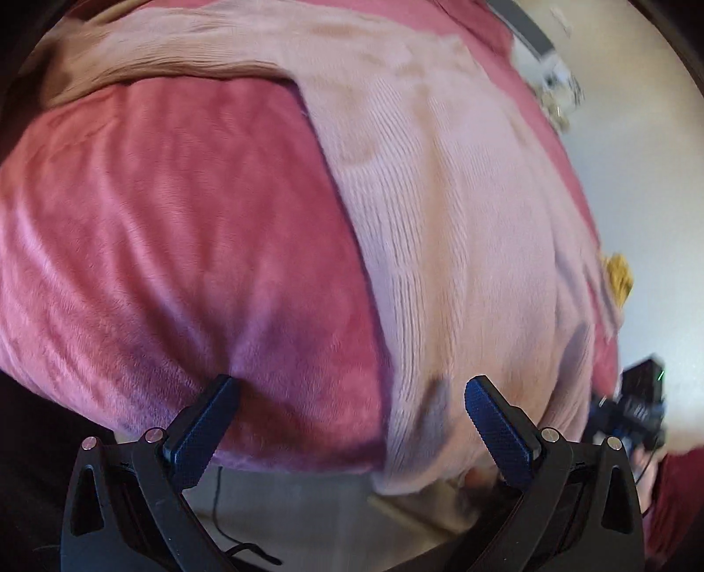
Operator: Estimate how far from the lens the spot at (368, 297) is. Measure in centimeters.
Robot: About 12.7 cm.
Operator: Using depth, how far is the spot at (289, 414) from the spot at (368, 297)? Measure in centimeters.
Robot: About 6.5 cm.
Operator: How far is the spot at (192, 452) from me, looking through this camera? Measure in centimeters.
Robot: About 6.2 cm.
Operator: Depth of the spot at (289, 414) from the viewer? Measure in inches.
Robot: About 4.2 in.
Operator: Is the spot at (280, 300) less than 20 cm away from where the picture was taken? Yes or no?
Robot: Yes.
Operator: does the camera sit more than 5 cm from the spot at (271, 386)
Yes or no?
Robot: Yes.
